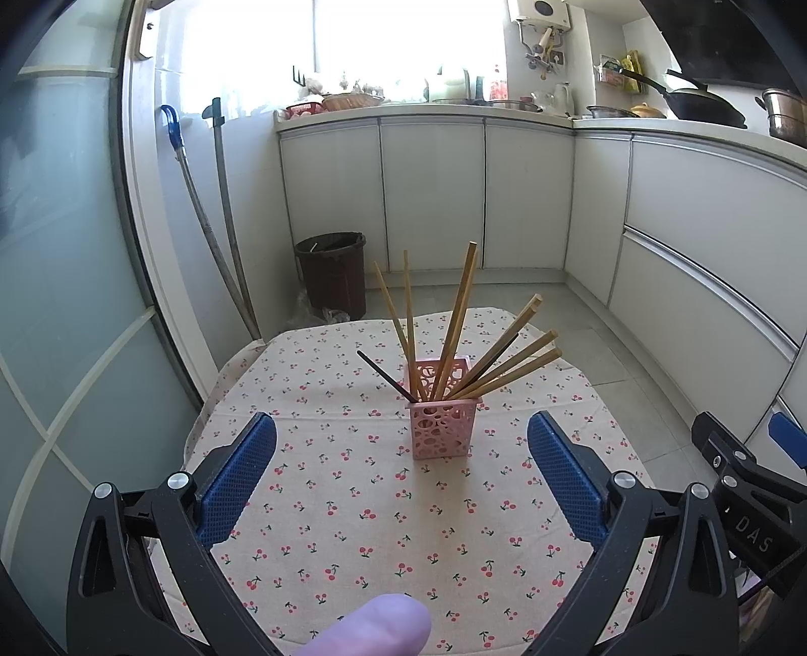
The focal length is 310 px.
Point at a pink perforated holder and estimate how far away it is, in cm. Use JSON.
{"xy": [441, 424], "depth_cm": 31.5}
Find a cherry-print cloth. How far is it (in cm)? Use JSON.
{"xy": [346, 520], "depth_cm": 28.5}
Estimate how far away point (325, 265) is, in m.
0.99
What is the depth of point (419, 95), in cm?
136.0
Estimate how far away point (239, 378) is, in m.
0.51
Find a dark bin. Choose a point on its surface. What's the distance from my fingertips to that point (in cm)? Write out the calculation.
Where the fingertips would meet: pixel (402, 410), depth ≈ 13.1 cm
Dark bin: pixel (332, 260), depth ≈ 98.3 cm
Forward = object depth − fingertip depth = 98.3 − 13.1 = 85.2 cm
Right of the fingertips ≈ -23.2 cm
Down from the fingertips ≈ -26.0 cm
Distance = √(forward² + right² + down²) = √(85.2² + (-23.2)² + (-26.0)²) = 92.1 cm
